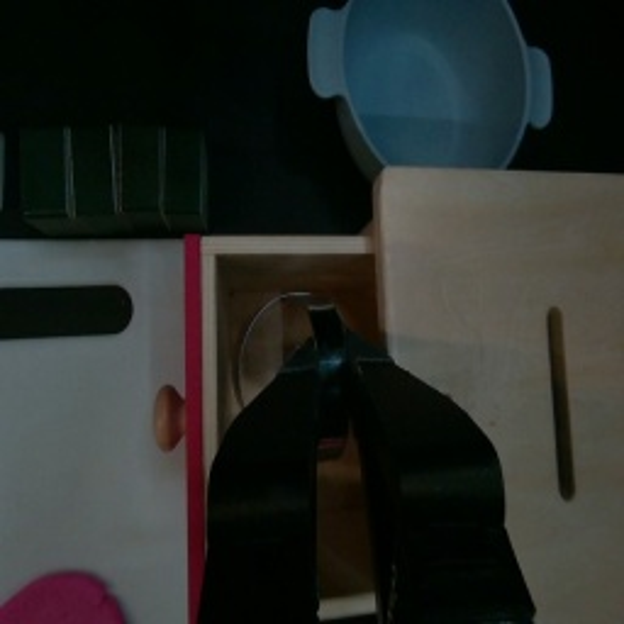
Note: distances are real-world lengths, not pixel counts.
What distance is there between the point at (x=225, y=171) and the point at (x=266, y=179)? Answer: About 29 millimetres
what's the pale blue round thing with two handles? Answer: it's a bowl.
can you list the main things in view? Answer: a bowl, a wooden drawer and box, a white board, a dark green ridged object, something pink and a black gripper
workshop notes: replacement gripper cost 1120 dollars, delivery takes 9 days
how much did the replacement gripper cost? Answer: the replacement gripper cost 1120 dollars.
What is the Euclidean distance between the wooden box at pixel (x=500, y=293) and the point at (x=422, y=544)? Answer: About 125 millimetres
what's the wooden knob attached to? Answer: it's attached to the red front of the open drawer.
What's the camera depth reading for the point at (x=225, y=171)? Answer: About 271 millimetres
Is the point at (x=235, y=118) more in the foreground than the point at (x=552, y=452)? (Y/N) Answer: N
